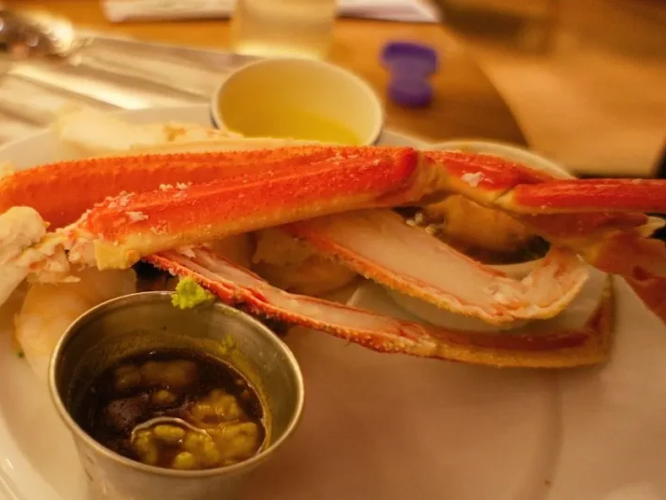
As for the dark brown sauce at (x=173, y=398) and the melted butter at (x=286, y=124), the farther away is the melted butter.
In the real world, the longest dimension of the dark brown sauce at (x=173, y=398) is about five centimetres.
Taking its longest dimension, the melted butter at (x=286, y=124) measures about five centimetres.
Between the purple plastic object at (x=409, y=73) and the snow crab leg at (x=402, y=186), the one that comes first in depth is the snow crab leg.
